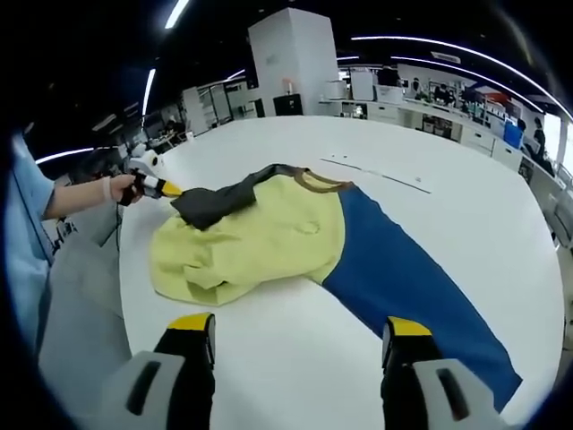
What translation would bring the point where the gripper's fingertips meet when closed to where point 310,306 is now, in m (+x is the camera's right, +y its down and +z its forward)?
(0.004, 0.029, 0.065)

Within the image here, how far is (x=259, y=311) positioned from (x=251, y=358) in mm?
57

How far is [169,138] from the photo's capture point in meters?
3.71

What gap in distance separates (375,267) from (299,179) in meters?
0.25

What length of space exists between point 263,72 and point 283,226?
3370mm

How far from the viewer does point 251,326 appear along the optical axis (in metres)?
0.18

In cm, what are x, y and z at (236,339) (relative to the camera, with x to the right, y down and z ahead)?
(-6.4, 11.9, 17.0)

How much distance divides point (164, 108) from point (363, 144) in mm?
6512

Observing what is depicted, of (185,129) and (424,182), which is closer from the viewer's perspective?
(424,182)

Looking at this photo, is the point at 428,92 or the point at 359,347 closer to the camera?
the point at 359,347

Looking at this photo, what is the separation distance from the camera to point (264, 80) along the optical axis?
2.41 metres

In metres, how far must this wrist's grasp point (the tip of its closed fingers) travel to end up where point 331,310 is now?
0.07

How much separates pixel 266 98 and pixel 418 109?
2.40 metres

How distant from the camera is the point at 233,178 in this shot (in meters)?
0.47

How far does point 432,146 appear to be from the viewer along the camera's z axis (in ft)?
1.70

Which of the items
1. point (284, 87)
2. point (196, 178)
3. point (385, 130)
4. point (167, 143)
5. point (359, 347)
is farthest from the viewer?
point (167, 143)

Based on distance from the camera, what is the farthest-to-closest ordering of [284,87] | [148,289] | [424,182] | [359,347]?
[284,87] → [424,182] → [148,289] → [359,347]

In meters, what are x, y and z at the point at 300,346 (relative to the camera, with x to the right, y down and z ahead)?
(0.004, 0.115, 0.160)

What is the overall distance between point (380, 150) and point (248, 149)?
47.9 cm

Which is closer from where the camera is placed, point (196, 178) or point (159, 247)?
point (159, 247)

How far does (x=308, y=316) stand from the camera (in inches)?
7.24

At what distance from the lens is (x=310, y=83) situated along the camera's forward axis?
217.0 cm

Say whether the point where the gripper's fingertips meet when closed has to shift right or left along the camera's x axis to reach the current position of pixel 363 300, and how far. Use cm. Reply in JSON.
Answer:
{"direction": "right", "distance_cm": 6.1}

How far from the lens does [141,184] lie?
309 mm

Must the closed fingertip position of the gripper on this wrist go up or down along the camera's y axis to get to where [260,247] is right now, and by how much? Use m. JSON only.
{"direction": "up", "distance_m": 0.031}

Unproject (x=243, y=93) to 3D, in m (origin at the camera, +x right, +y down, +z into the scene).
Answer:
(-1.764, -4.560, 4.942)

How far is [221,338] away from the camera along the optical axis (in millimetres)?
172
